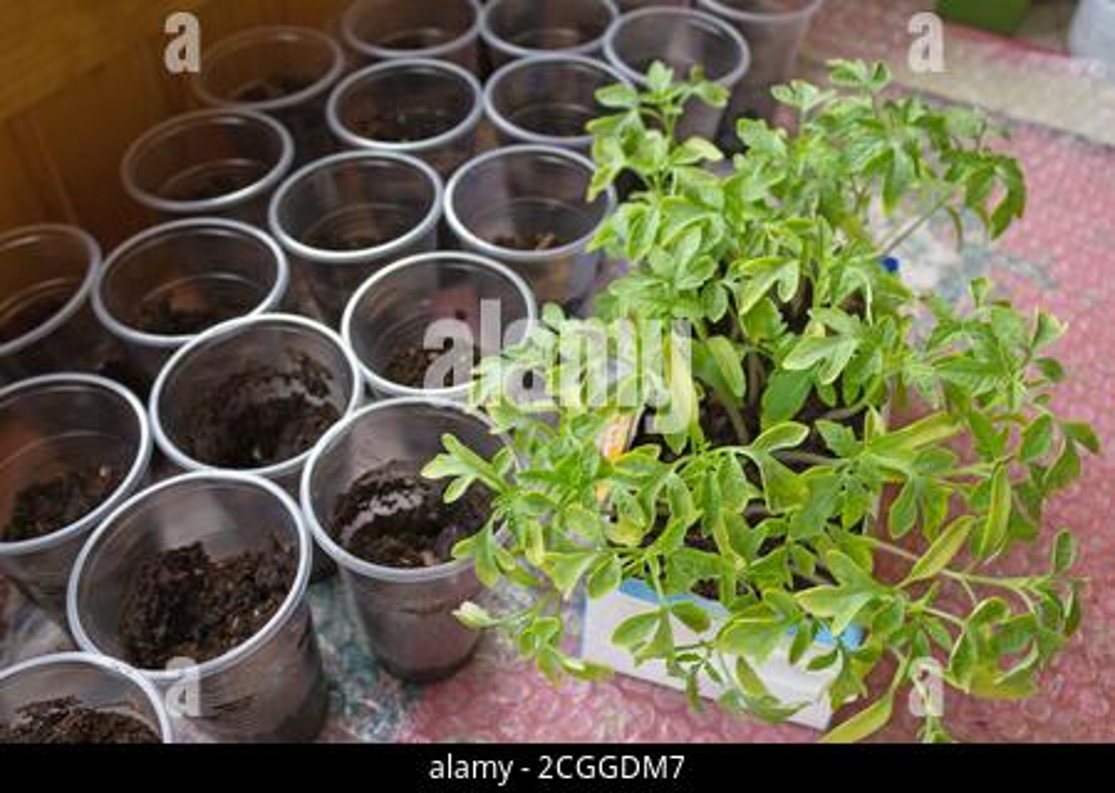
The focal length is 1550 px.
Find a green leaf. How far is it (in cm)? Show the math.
Location: (863, 722)
Edges: (821, 742), (893, 705)
Apparent size = sqrt((893 - 821)^2 + (742 - 705)^2) = 81 px
True size: about 2.4 cm
Distance from the camera = focal length * true size / apparent size = 1550 * 2.4 / 81 = 45.9 cm
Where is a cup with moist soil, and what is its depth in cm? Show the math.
Location: (400, 531)
Edges: (382, 402), (419, 680)
Apparent size = sqrt((419 - 382)^2 + (680 - 402)^2) = 280 px
True size: about 10.4 cm
Distance from the camera = focal length * true size / apparent size = 1550 * 10.4 / 280 = 57.6 cm
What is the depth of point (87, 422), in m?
0.605
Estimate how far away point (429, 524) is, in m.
0.583
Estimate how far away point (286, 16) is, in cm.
75.0
